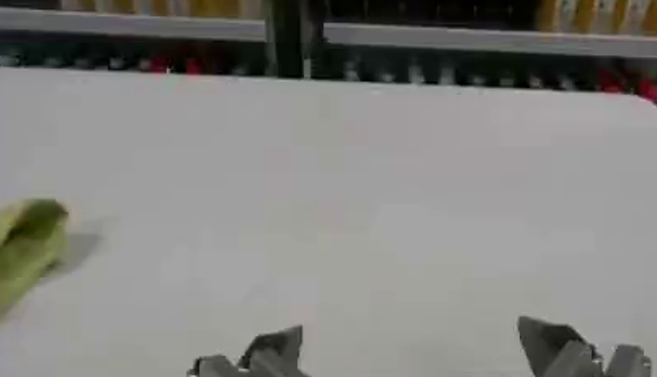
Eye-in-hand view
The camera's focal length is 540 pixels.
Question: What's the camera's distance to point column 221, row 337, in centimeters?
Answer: 30.0 centimeters.

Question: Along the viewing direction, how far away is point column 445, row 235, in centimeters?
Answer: 37.5 centimeters.

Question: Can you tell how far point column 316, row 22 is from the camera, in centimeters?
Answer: 107.3 centimeters.

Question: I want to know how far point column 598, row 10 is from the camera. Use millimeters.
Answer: 1026 millimeters.

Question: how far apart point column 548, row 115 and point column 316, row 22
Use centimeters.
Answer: 62.3 centimeters.

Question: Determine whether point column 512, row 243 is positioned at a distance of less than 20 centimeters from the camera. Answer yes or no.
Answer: No.

